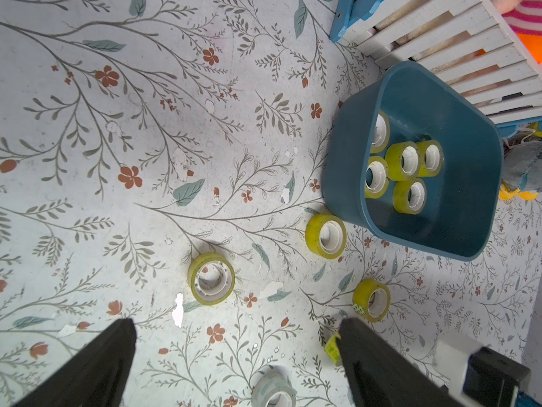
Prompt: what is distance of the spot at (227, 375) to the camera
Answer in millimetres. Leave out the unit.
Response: 238

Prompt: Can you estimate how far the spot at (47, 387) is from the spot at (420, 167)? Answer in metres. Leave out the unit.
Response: 0.406

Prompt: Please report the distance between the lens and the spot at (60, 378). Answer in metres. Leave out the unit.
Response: 0.056

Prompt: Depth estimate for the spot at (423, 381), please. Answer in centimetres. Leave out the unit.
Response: 6.7

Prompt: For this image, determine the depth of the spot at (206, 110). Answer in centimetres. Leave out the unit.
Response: 20.8

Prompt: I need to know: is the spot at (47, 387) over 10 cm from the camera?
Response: no

